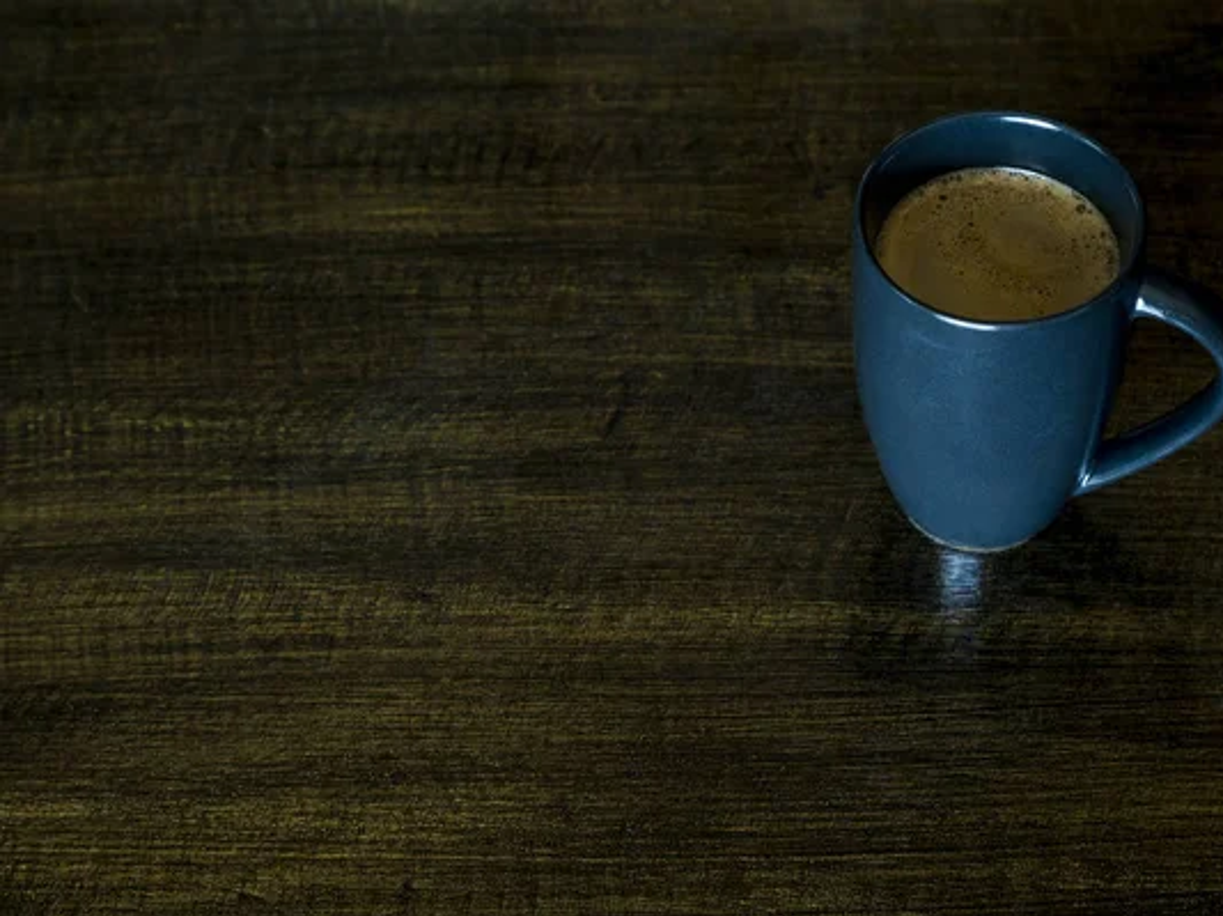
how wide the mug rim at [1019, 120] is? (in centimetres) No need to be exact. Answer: 9 cm
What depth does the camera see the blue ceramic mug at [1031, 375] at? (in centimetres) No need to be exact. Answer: 79 cm
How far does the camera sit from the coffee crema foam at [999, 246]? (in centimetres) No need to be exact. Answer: 84 cm
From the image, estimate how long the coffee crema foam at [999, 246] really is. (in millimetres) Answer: 74 mm
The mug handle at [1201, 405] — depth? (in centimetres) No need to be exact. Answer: 83 cm
